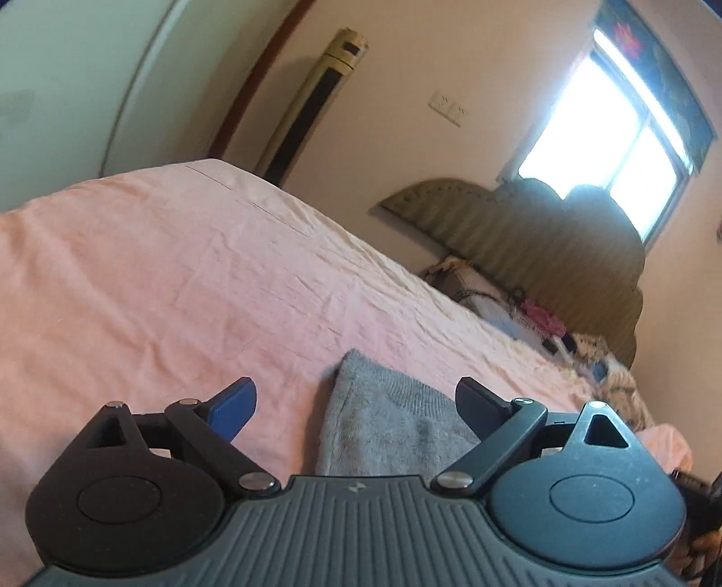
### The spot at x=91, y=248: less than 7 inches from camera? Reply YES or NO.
NO.

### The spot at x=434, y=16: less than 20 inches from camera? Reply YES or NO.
NO.

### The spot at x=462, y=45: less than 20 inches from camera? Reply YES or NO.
NO.

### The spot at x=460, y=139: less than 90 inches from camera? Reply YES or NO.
YES.

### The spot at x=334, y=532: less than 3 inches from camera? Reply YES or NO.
YES.

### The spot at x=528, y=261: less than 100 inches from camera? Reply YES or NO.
YES.

